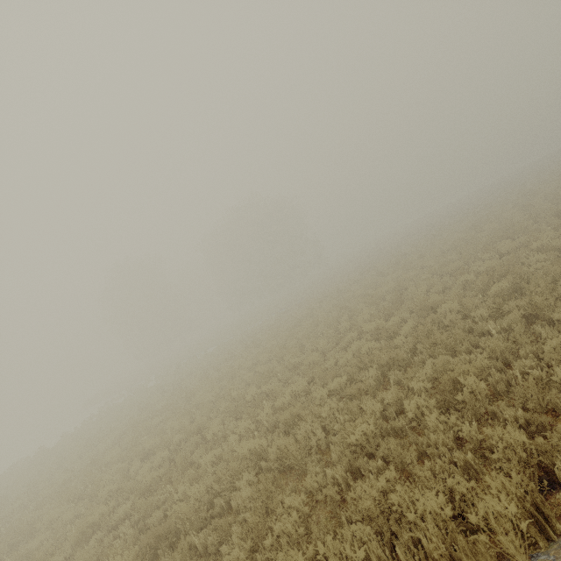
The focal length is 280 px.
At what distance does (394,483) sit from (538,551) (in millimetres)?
1793

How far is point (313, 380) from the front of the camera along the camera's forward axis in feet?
32.5

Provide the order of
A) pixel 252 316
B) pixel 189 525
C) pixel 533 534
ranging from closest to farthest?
pixel 533 534 < pixel 189 525 < pixel 252 316

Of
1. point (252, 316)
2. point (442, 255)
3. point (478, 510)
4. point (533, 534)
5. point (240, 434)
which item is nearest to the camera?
point (533, 534)

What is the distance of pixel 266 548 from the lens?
14.0ft

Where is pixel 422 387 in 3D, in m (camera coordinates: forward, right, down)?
(6.51, 3.30, 2.47)

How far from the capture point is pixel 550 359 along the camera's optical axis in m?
5.07

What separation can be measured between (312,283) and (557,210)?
29383 millimetres

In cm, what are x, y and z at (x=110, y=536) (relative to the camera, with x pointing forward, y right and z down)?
(676, -409, 616)

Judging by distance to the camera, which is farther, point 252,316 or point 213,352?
point 252,316

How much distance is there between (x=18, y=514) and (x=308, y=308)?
17632mm

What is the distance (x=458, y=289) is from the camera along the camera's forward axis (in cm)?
1037

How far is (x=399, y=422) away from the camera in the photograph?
602 centimetres

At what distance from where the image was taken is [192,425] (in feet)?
33.2

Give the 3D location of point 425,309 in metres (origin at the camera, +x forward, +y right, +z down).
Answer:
(9.87, 5.10, 1.03)

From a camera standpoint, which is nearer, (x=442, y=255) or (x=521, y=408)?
(x=521, y=408)

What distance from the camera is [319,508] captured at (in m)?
4.97

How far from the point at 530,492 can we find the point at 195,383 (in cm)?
1706

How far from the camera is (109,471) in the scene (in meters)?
10.8

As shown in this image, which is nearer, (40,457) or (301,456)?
(301,456)
